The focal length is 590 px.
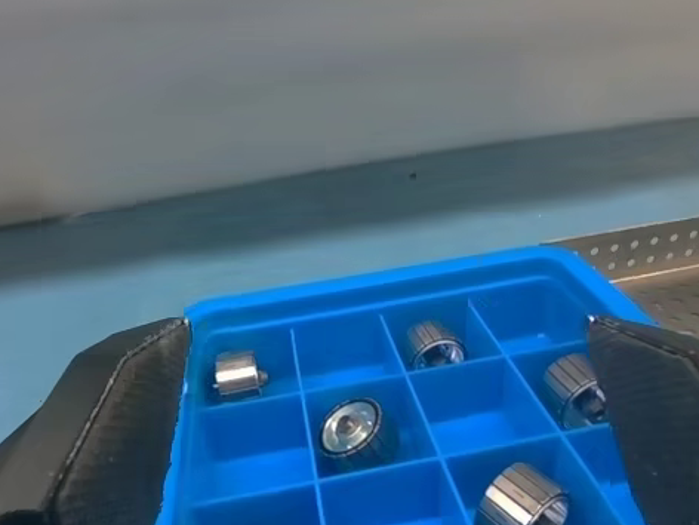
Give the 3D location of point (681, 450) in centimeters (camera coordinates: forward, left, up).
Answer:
(7.6, -4.4, -2.5)

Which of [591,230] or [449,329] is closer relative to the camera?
[449,329]

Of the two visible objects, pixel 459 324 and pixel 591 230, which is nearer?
pixel 459 324

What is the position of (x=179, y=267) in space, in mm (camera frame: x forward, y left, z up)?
(473, 139, -4)

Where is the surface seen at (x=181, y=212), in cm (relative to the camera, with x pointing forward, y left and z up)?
(57.6, 16.8, 5.0)

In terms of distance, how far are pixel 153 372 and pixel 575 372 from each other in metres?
0.244

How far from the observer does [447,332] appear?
31.4 cm

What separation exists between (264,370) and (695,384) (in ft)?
0.849

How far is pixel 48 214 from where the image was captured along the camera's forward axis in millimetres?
583

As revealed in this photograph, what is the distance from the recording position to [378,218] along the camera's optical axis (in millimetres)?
522

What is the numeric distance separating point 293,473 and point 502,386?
0.110 meters

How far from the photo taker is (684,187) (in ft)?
1.718

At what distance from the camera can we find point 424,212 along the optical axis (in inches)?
20.57

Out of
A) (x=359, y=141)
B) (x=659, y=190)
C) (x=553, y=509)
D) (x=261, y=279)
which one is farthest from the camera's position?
(x=359, y=141)

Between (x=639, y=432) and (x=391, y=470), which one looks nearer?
(x=639, y=432)

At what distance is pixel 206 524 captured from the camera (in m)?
0.220

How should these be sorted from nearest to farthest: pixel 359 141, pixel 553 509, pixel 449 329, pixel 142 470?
pixel 142 470
pixel 553 509
pixel 449 329
pixel 359 141

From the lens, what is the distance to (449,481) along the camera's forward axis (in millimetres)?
224

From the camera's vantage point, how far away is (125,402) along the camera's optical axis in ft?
0.240

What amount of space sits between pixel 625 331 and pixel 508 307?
24.1 cm

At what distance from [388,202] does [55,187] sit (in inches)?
13.20

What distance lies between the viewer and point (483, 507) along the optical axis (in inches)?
8.72

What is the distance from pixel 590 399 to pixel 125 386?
0.818ft
